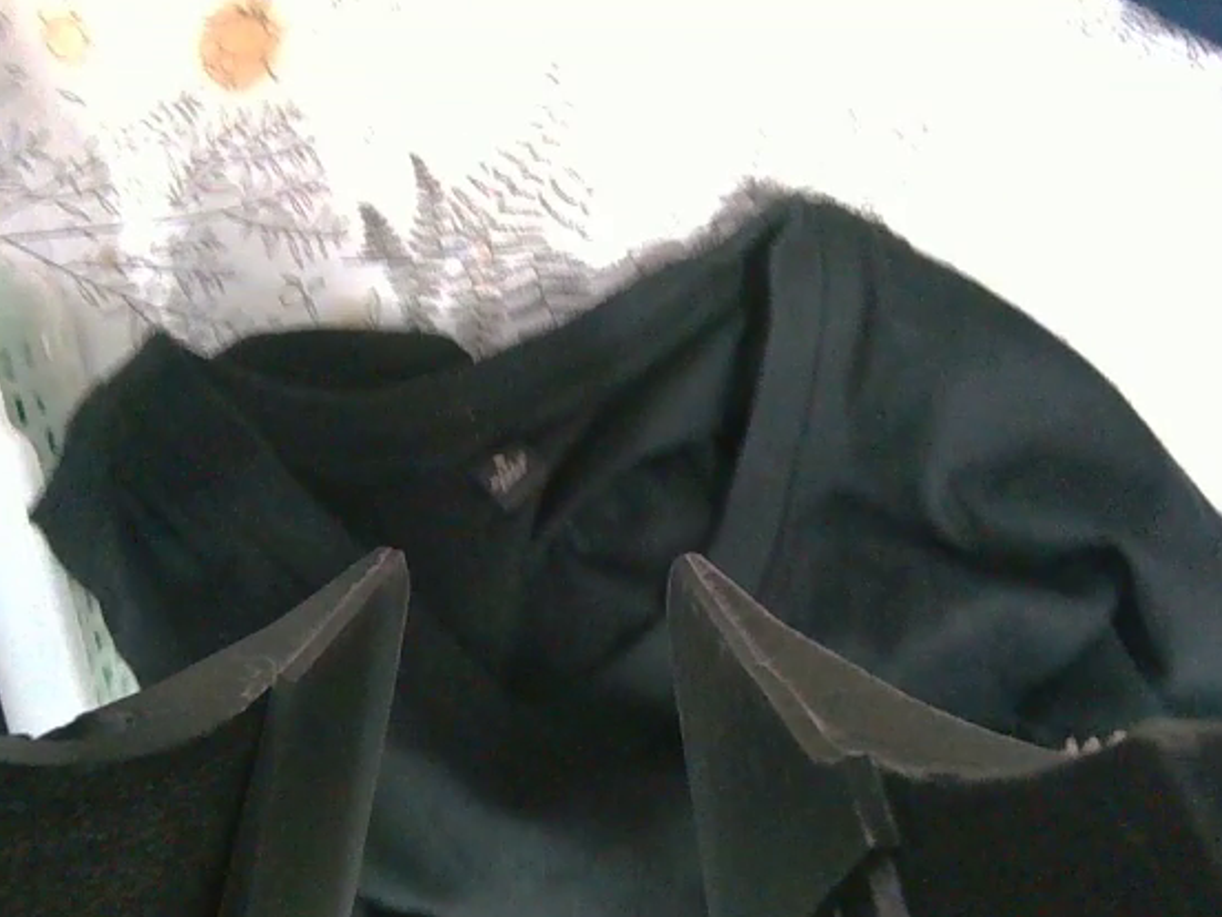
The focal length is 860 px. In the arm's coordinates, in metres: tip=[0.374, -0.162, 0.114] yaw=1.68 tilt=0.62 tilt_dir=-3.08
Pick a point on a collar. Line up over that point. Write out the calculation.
Collar: pixel (496, 466)
Where the gripper would land: (523, 476)
Offset right in the picture ≈ -0.007 m
Offset up in the picture ≈ 0.002 m
Picture right, in the arm's axes = (cos(yaw), sin(yaw)) = (cos(1.68), sin(1.68)) = (-0.109, 0.994)
Picture up, in the arm's axes = (-sin(yaw), cos(yaw)) = (-0.994, -0.109)
Move = offset right × picture right + offset up × picture up = -0.007 × (-0.109, 0.994) + 0.002 × (-0.994, -0.109) = (-0.001, -0.007) m
Goal = tip + move = (0.374, -0.162) + (-0.001, -0.007) = (0.373, -0.169) m
Length of the move = √((-0.001)² + (-0.007)²) = 0.007 m
Already lined up (within 0.02 m)? 0.007 < 0.02, so yes
